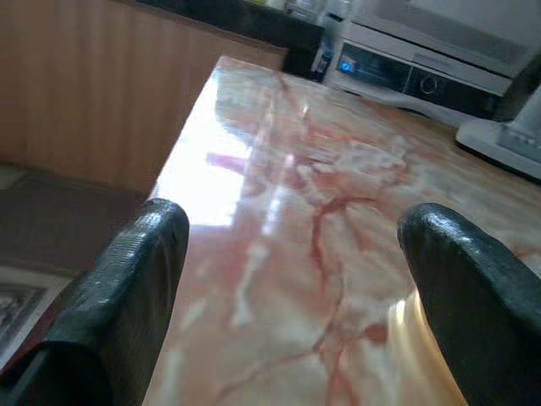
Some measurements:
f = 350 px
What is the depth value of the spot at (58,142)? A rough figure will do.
About 37in.

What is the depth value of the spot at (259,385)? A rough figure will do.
About 5in.

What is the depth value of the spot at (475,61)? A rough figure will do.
About 30in.

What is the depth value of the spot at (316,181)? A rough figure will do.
About 12in.

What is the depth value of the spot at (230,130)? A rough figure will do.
About 14in.

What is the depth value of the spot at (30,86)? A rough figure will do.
About 35in.

